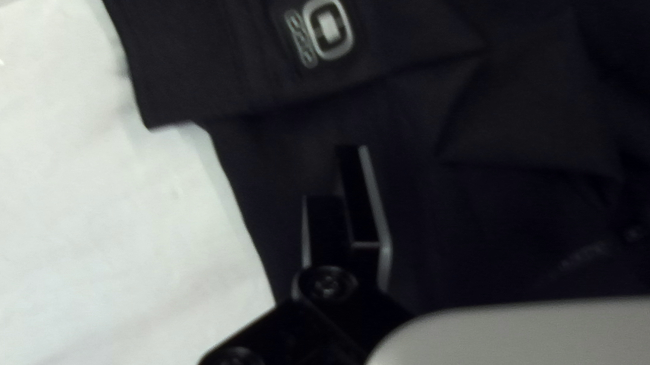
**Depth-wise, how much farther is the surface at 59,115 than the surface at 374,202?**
5.6 centimetres

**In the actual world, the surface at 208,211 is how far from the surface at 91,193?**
3.8 centimetres

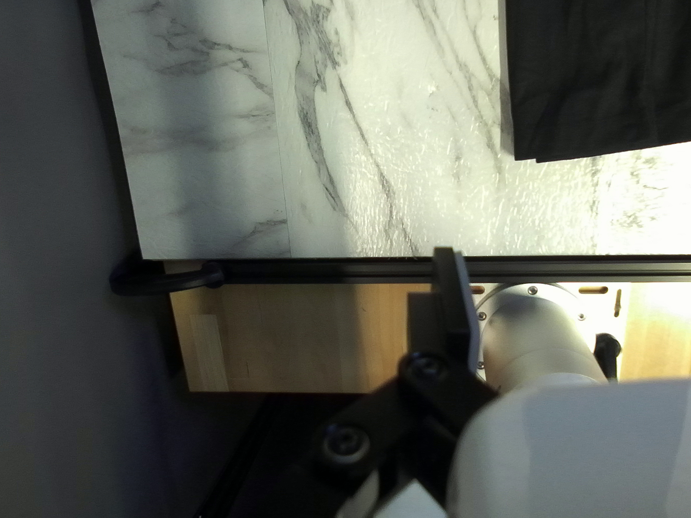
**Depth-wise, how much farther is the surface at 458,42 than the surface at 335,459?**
35.1 centimetres

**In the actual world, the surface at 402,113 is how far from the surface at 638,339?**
32.6 centimetres

